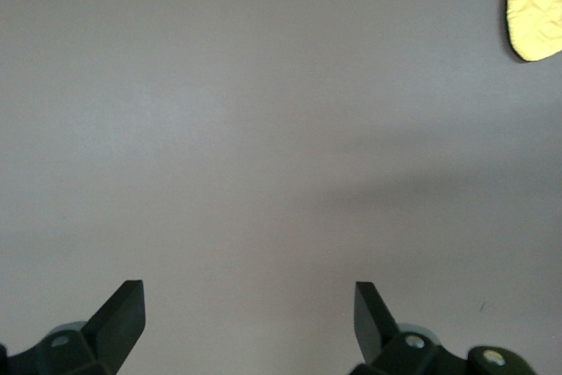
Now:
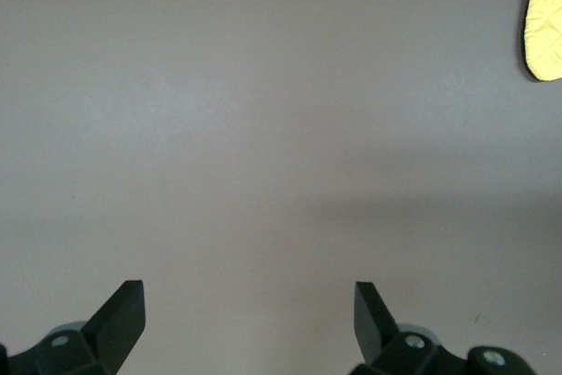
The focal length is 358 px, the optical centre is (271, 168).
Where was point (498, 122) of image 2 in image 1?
[488, 106]
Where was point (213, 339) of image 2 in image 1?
[218, 349]
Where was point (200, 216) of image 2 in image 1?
[194, 227]
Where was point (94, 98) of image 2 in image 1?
[76, 116]
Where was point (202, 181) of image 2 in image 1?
[193, 191]
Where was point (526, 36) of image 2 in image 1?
[509, 17]
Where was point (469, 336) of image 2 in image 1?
[475, 326]
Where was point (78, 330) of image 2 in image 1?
on the gripper
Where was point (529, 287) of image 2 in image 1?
[532, 271]
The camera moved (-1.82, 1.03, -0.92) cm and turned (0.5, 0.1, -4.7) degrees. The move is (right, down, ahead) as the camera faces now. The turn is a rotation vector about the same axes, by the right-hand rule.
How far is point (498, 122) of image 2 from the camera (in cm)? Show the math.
In image 1: (488, 106)
Lens distortion: small
Without the rotation = (488, 106) rotated by (-0.5, -0.1, 4.7) degrees = (491, 127)
Shift in x = 491 - 498 = -7 px, too small to triangulate
Depth by eye ~ 59.5 cm
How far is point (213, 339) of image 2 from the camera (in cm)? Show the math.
In image 1: (218, 349)
Lens distortion: small
Without the rotation = (218, 349) rotated by (-0.5, -0.1, 4.7) degrees = (202, 348)
Shift in x = 202 - 213 = -11 px
Pixels from centre = 202 - 271 = -69 px
Depth = (focal length * move right - pixels from centre * move ahead) / shift = (358 * (-1.82) - (-69) * (-0.92)) / (-11) = (-651.56 - 63.48) / (-11) = -715.04 / (-11) = 65.0 cm
